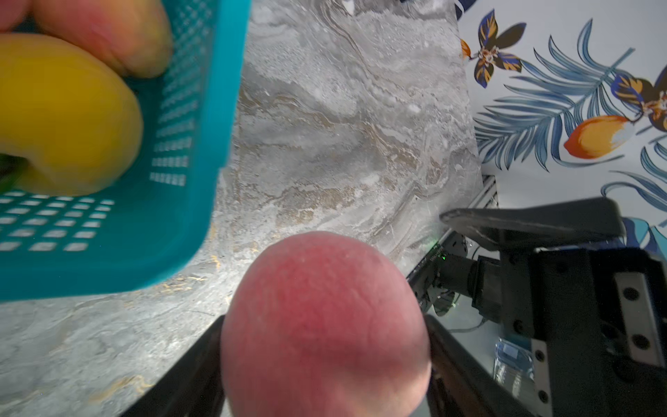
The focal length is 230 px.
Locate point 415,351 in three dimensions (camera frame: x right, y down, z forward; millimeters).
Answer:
(27, 44, 71)

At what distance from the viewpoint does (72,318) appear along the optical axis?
17.3cm

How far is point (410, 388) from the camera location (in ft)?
0.223

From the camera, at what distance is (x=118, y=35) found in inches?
5.08

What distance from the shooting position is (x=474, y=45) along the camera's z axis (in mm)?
520

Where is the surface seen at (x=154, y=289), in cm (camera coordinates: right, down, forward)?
(-15.0, 7.4, 20.1)

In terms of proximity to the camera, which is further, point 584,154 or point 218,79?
point 584,154

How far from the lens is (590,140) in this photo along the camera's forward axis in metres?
0.447

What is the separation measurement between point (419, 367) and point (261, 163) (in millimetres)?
218

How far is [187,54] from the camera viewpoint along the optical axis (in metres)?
0.157

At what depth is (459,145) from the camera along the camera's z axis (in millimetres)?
488

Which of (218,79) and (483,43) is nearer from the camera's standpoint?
(218,79)

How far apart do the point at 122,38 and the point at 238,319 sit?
0.523 feet

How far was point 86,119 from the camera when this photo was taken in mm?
116

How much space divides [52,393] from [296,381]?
0.238 meters

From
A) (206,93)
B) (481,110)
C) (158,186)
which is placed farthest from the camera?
(481,110)

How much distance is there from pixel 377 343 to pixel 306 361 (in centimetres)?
2.0

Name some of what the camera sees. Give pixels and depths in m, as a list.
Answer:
- blurred yellow peach [65,115]: 0.110 m
